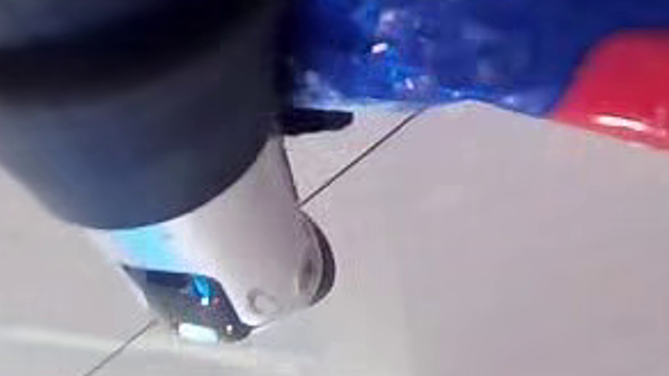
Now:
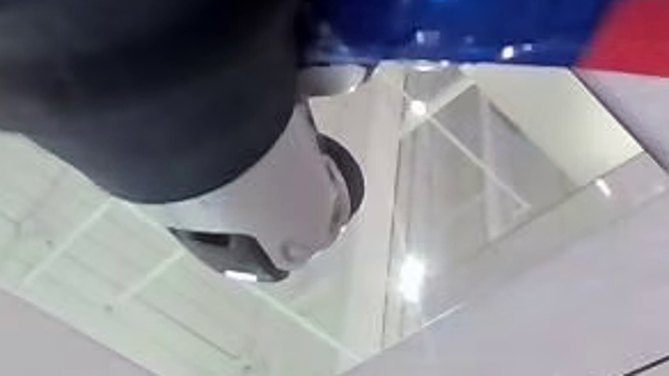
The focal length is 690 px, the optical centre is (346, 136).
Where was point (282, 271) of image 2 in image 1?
on the gripper
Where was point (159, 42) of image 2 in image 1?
on the gripper
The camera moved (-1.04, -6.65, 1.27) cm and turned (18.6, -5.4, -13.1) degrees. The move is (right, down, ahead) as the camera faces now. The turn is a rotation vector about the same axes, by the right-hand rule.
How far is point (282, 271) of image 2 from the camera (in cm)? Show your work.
Same point in image 1: it moves with the camera, so can't triangulate
Depth by eye ≈ 10.6 cm
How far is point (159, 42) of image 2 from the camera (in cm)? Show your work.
Same point in image 1: it moves with the camera, so can't triangulate
Depth by eye ≈ 6.0 cm
